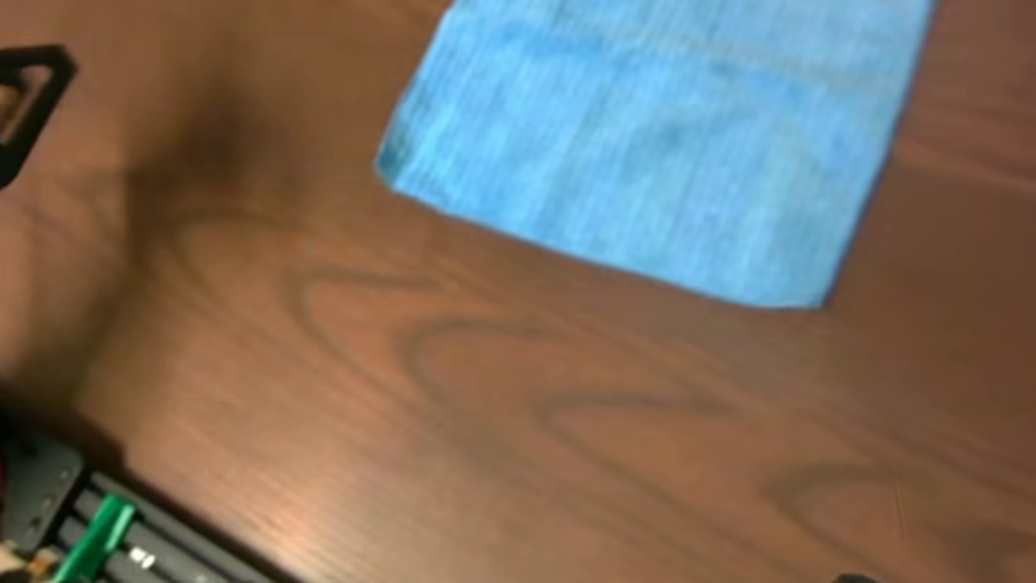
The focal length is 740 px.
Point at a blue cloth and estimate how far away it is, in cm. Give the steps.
Position in the image: (651, 107)
Opposite edges: (445, 19), (888, 145)
Size in the image = sqrt((888 - 445)^2 + (145 - 19)^2) = 461 px
Actual size ≈ 30.6 cm
Depth = focal length * actual size / size in the image = 740 * 30.6 / 461 = 49.1 cm
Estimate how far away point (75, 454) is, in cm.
46.9
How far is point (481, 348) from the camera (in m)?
0.459
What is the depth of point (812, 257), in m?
0.428
